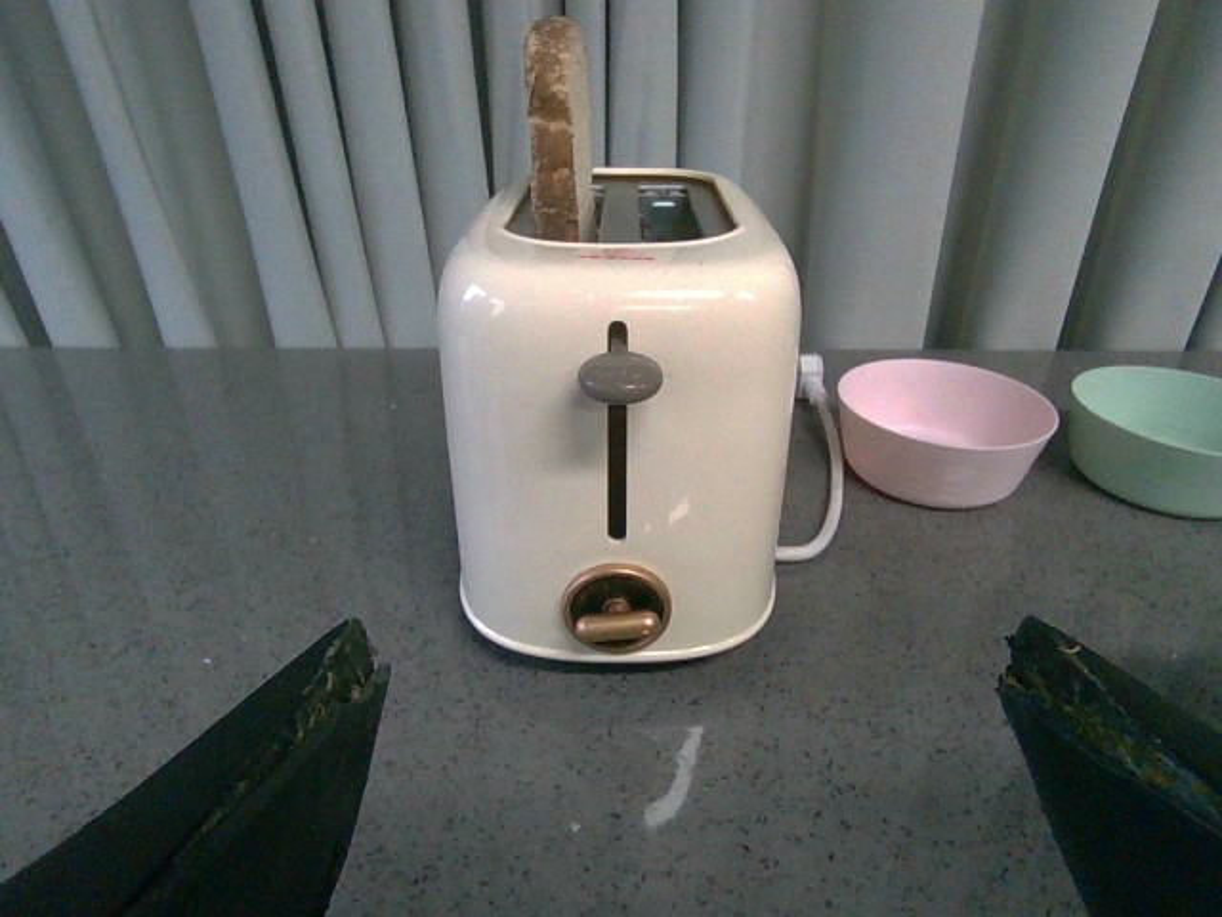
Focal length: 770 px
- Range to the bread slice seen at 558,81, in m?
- Maybe 0.283m.
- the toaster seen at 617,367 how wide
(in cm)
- 11.9cm, roughly.
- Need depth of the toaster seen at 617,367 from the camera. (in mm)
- About 217mm.
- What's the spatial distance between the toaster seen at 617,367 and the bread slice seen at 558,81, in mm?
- Straight line: 135mm.
